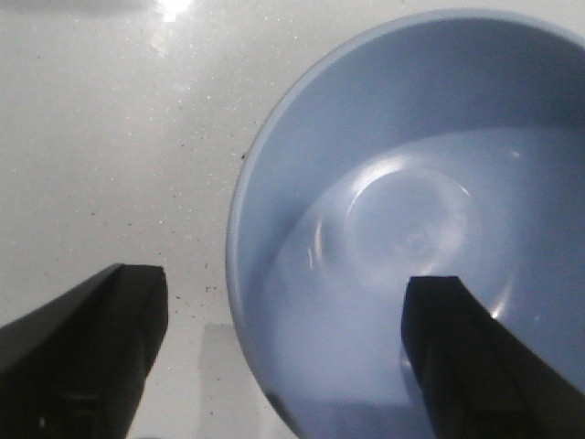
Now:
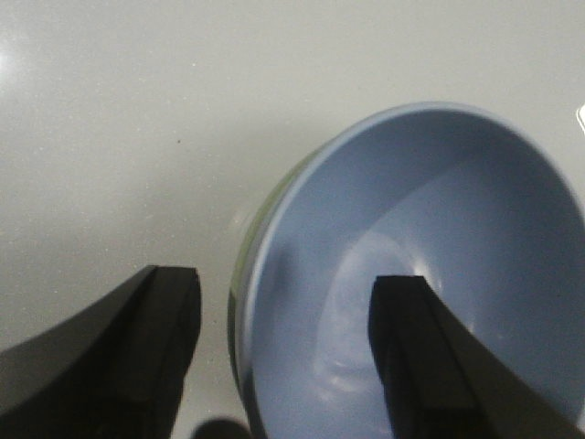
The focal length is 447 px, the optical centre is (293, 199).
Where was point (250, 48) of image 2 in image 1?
out of view
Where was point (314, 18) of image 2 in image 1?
out of view
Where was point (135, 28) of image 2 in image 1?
out of view
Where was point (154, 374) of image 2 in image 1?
on the gripper
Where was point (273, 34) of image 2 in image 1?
out of view
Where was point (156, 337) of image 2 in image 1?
on the gripper
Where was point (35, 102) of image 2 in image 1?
out of view
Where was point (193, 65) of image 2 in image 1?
out of view
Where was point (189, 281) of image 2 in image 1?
on the gripper
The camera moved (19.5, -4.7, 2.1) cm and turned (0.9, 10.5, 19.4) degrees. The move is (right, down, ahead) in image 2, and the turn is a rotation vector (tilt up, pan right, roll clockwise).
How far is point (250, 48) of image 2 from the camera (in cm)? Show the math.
Same point in image 1: out of view, so can't triangulate
Depth ~ 21.1 cm
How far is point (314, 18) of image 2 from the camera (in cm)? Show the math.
Same point in image 1: out of view, so can't triangulate
Depth ~ 21.8 cm
